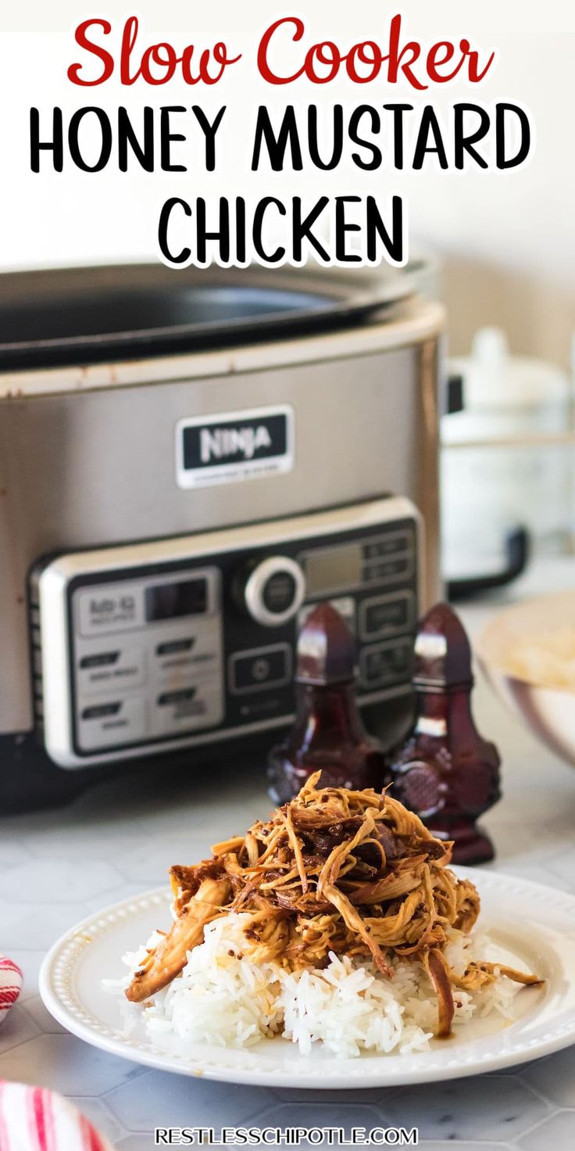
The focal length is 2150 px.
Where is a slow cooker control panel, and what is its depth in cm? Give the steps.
Location: (213, 629)
Edge pixels: (33, 684), (420, 563)
Apparent size = √((420 - 33)² + (684 - 563)²) = 405 px
Physical size ≈ 20.7 cm
Depth = focal length × physical size / apparent size = 2150 × 20.7 / 405 = 109.9 cm
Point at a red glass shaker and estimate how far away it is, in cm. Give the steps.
Location: (446, 744)
Edge pixels: (437, 606), (458, 861)
Apparent size = √((458 - 437)² + (861 - 606)²) = 256 px
Physical size ≈ 12.5 cm
Depth = focal length × physical size / apparent size = 2150 × 12.5 / 256 = 105.0 cm
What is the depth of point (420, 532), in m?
1.181
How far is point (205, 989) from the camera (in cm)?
84.7
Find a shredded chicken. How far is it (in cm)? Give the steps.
Location: (330, 894)
Edge pixels: (175, 894), (479, 897)
Apparent size = √((479 - 175)² + (897 - 894)²) = 304 px
Physical size ≈ 12.2 cm
Depth = focal length × physical size / apparent size = 2150 × 12.2 / 304 = 86.3 cm
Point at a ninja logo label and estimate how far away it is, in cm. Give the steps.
Location: (233, 446)
Edge pixels: (176, 458), (292, 433)
Apparent size = √((292 - 176)² + (458 - 433)²) = 119 px
Physical size ≈ 6.1 cm
Depth = focal length × physical size / apparent size = 2150 × 6.1 / 119 = 110.2 cm
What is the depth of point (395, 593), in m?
1.168
